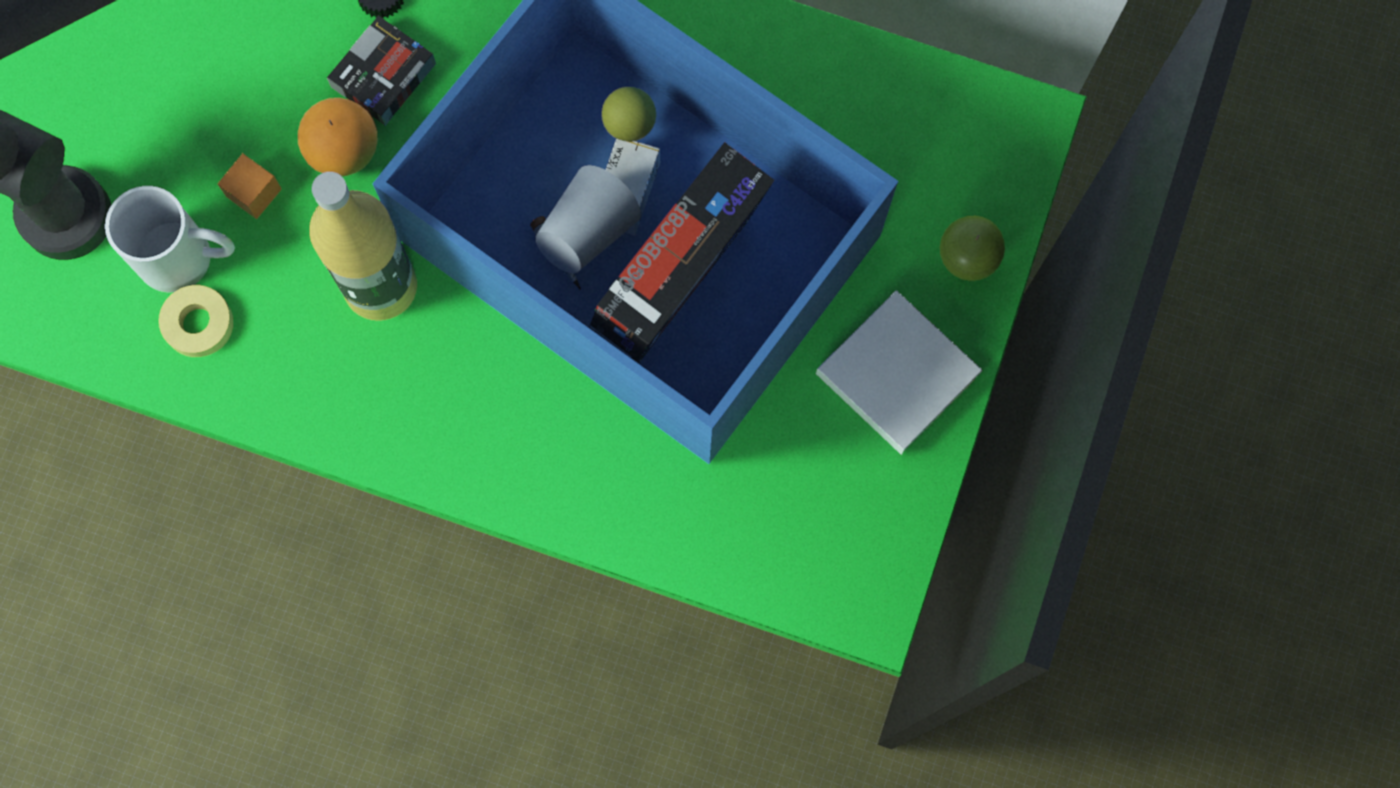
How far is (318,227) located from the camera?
71.40 inches

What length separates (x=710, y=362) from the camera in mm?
2006

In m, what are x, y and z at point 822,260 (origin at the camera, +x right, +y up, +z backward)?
(0.126, 0.138, -2.032)

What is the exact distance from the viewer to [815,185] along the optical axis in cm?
201.0

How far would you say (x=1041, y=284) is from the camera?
99.97 inches

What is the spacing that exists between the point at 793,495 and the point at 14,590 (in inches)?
49.99

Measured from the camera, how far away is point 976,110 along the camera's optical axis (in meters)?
2.07

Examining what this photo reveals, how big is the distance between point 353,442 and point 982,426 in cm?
103.7

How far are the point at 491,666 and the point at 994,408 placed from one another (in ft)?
2.50

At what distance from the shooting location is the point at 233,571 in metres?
2.71

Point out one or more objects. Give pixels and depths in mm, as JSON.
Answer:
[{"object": "bottle", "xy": [361, 249], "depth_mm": 1819}]

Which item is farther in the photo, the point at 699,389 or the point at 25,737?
the point at 25,737

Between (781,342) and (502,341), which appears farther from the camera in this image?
(502,341)

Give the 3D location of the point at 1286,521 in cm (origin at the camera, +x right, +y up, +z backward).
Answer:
(81.5, -17.7, -273.7)

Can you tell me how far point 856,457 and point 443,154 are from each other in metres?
0.51

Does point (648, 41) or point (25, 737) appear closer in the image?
point (648, 41)

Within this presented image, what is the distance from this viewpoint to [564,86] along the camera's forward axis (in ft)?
6.80

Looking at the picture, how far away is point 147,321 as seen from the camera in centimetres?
201.3
